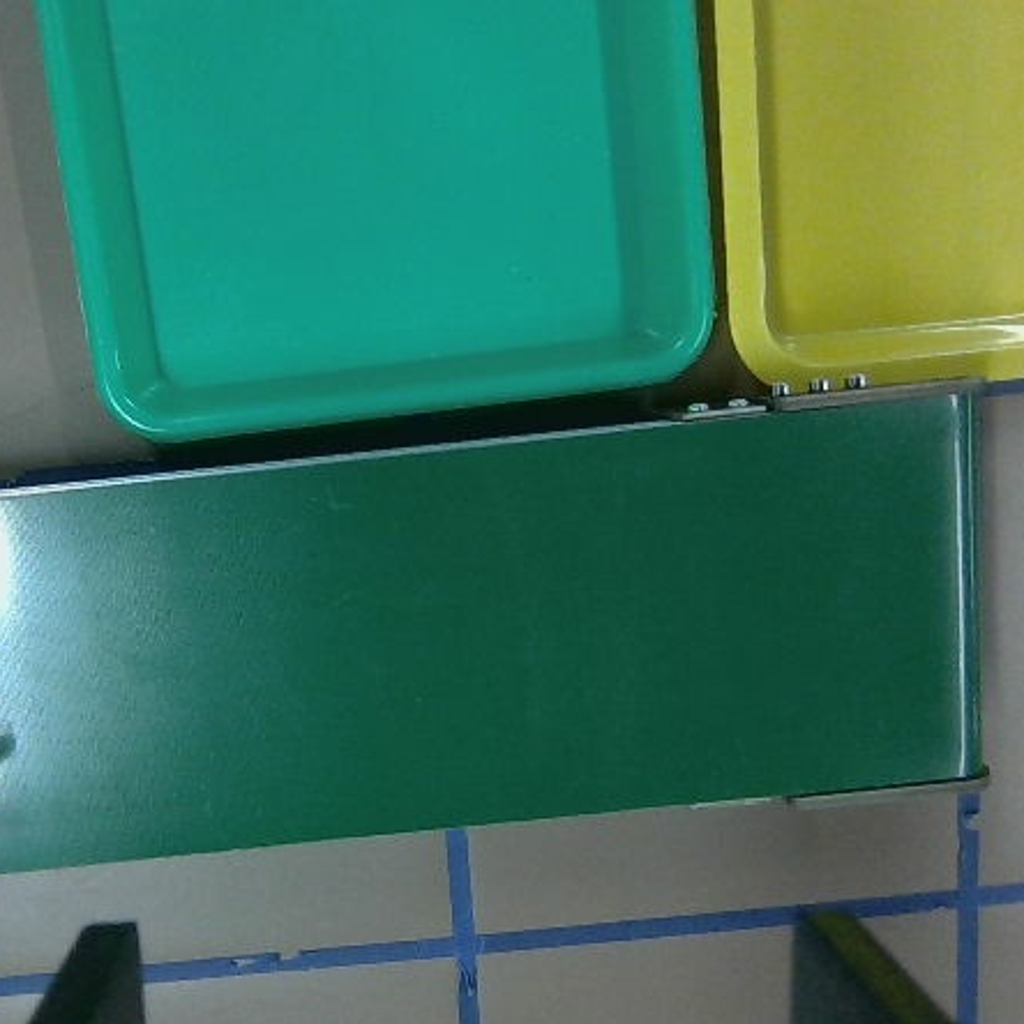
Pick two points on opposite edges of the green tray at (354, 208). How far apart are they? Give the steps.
True size ~ 25.1 cm
Opposite edges: (70, 223), (703, 179)
Size in pixels = sqrt((703 - 70)**2 + (223 - 179)**2) = 635 px
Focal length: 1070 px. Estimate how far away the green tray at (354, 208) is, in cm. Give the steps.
Distance from the camera = focal length * true size / size in pixels = 1070 * 25.1 / 635 = 42.3 cm
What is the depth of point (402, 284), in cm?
45.4
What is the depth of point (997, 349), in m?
0.432
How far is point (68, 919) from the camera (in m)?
0.506
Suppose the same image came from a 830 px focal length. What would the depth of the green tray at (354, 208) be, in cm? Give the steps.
Distance from the camera = focal length * true size / size in pixels = 830 * 25.1 / 635 = 32.8 cm
